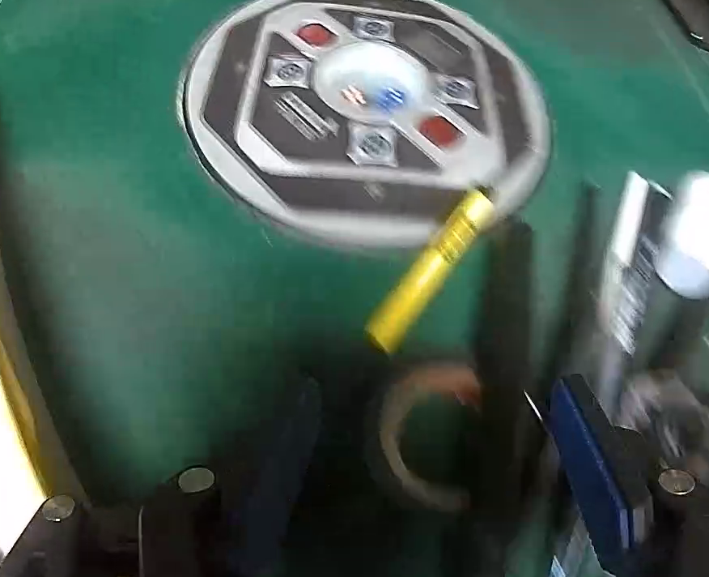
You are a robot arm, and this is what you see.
- Depth reading at the yellow marker? Report lengths in inches. Return JSON.
- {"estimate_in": 7.8}
- From the camera, how far is the long black stick at (506, 340)? Report lengths in inches. Return JSON.
- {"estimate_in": 7.7}
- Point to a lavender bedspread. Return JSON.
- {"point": null}
